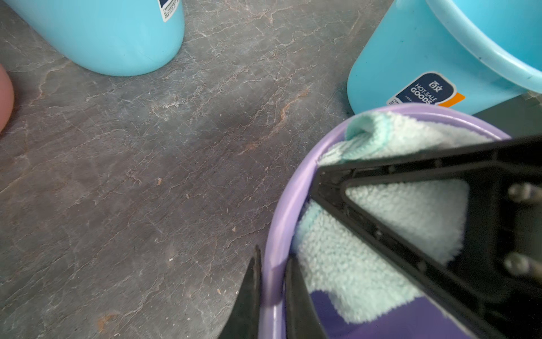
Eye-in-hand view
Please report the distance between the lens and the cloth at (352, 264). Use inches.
3.5 in
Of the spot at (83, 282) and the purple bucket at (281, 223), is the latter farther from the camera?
no
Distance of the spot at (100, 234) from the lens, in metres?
0.213 m
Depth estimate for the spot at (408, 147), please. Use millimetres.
85 mm
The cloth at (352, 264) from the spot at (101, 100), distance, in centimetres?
34.2 cm
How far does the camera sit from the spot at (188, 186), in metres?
0.248 m
